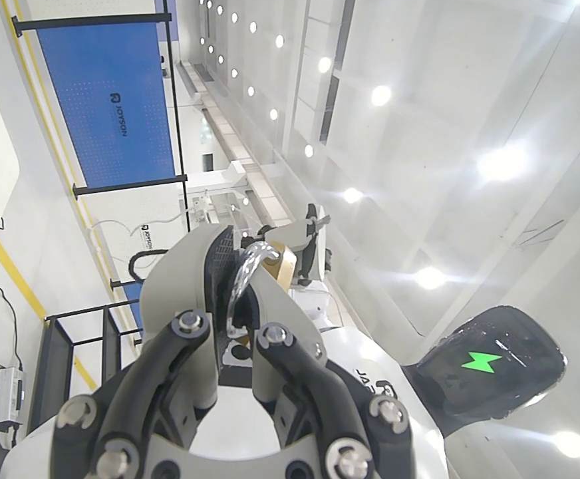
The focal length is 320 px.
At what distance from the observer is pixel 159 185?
3227 millimetres

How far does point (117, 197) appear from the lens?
313.0cm

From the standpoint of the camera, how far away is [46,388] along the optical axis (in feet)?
4.990

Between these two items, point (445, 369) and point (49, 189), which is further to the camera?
point (49, 189)

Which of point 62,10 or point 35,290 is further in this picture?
point 62,10

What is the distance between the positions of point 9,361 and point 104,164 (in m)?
2.057

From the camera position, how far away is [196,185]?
6122 mm

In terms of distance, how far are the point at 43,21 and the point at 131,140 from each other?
1048mm

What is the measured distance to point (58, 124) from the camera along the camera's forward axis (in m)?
2.480

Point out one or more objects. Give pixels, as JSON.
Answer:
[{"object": "silver shackle", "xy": [245, 261]}]

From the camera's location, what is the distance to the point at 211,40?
7.784m

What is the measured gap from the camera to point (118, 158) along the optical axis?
9.295ft

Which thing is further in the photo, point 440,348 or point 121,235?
point 121,235

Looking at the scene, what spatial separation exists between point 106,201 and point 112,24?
1623 millimetres

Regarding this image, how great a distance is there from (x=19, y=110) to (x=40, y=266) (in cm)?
113.8

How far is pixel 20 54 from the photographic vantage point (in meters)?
2.055

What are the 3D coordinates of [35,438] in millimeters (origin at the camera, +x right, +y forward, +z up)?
(-366, 384, -290)

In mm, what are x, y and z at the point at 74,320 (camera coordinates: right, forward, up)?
(-1625, 2150, -614)
